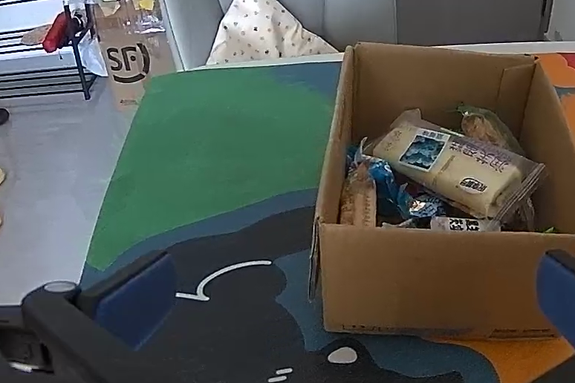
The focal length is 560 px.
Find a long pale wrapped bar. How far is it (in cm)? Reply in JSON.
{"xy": [451, 167], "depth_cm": 36.8}
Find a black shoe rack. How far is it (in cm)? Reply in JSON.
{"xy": [16, 42], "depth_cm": 190.6}
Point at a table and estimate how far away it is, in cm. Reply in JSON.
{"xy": [217, 146], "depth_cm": 48.8}
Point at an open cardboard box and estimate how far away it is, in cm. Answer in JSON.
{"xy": [462, 287], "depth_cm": 28.1}
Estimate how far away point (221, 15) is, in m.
0.902
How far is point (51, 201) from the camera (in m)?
1.466
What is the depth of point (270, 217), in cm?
41.1
